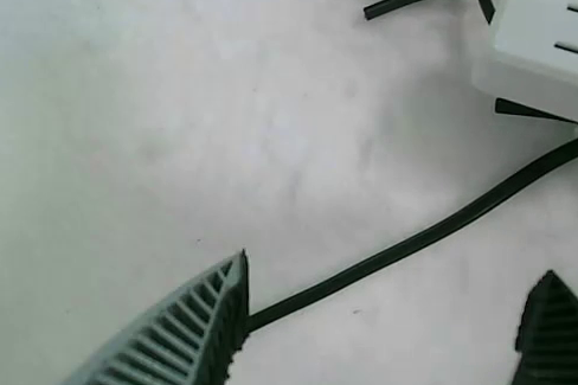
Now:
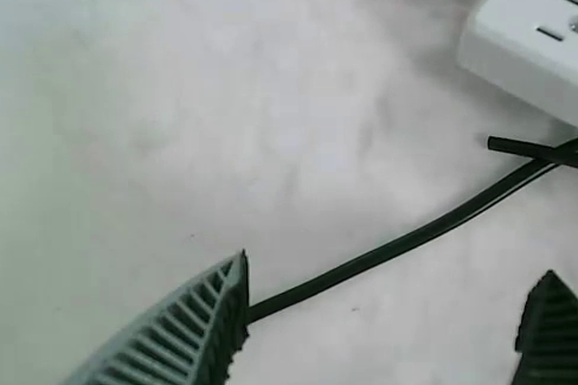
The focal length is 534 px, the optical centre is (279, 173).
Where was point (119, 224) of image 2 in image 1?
[125, 228]
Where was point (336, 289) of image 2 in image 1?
[338, 293]
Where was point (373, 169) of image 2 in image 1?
[374, 176]
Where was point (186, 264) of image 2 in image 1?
[191, 268]
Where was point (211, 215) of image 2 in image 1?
[216, 219]
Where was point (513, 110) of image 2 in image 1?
[510, 119]
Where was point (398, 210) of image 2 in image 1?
[398, 215]
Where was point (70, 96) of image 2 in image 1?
[78, 103]
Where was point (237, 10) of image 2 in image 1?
[242, 20]
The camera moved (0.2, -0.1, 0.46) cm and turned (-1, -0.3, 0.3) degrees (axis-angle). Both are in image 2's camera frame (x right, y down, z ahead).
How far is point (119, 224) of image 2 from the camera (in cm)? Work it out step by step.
Match in image 1: (125, 228)
Lens distortion: small
With the camera's turn undone = (125, 228) rotated by (1, 0.3, -0.3) degrees = (129, 219)
Disparity in x = 129 - 119 = 10 px
Pixels from centre = 129 - 279 = -150 px
Depth = (focal length × move right - pixels from centre × move ahead) / disparity = (534 × 0.2 - (-150) × 0.46) / 10 = (106.8 - (-69)) / 10 = 175.8 / 10 = 17.6 cm
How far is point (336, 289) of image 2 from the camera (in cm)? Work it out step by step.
Match in image 1: (338, 293)
Lens distortion: small
With the camera's turn undone = (338, 293) rotated by (1, 0.3, -0.3) degrees = (341, 283)
Disparity in y = 283 - 289 = -6 px, too small to triangulate
Depth ≈ 16.7 cm
